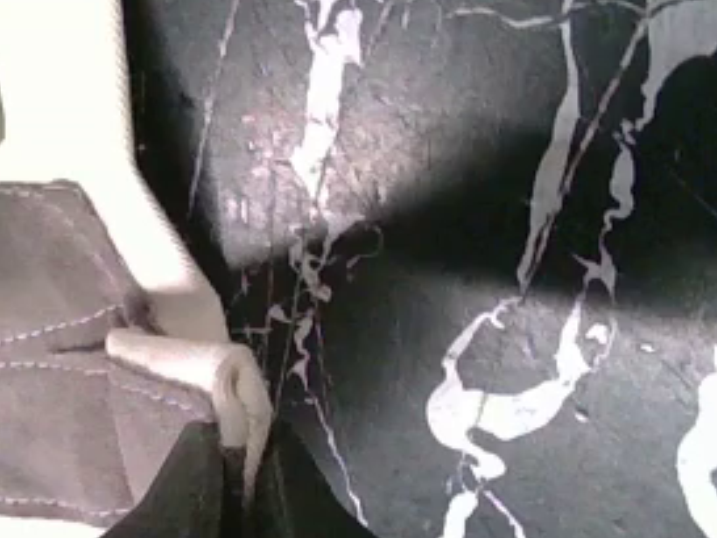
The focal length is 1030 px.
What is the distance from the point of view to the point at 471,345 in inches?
6.51

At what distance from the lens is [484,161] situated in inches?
5.88

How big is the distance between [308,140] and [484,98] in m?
0.029

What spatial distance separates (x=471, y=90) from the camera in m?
0.145

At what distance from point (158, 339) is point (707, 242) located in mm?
90

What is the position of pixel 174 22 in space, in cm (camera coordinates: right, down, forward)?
(-2.9, -3.9, 16.0)

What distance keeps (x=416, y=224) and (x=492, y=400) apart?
32 millimetres

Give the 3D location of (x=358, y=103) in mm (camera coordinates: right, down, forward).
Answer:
(0, -24, 154)

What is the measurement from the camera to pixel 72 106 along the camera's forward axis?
0.165 meters

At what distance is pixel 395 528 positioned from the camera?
0.192 m

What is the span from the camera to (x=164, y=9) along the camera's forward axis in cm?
16.0

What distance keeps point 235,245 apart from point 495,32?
0.060 metres

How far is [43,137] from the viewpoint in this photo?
172 mm

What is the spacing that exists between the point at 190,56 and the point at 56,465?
0.315 ft

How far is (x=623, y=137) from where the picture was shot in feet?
0.458

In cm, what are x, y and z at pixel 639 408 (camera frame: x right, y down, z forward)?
(4.2, 2.1, 15.8)

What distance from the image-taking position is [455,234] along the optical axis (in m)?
0.157
